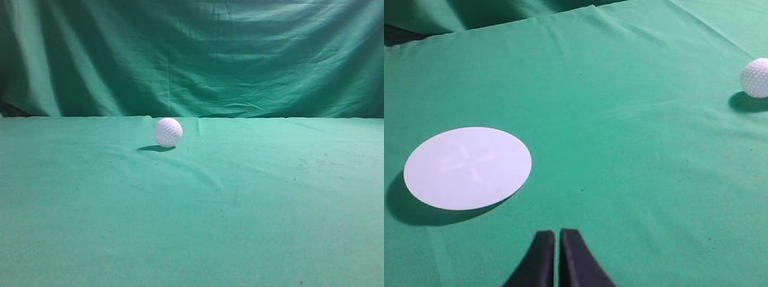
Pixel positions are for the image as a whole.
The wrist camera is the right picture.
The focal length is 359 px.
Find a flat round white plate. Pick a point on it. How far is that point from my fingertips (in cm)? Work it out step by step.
Where the fingertips would meet: pixel (558, 258), depth ≈ 12.0 cm
Flat round white plate: pixel (468, 166), depth ≈ 34.3 cm
Ahead = object depth - fingertip depth = 34.3 - 12.0 = 22.3 cm
Right of the fingertips ≈ -8.2 cm
Down from the fingertips ≈ -2.8 cm
Total distance = √(ahead² + right² + down²) = √(22.3² + (-8.2)² + (-2.8)²) = 23.9 cm
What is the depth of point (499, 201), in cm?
31.3
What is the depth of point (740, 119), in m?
0.361
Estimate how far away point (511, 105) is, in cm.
43.7
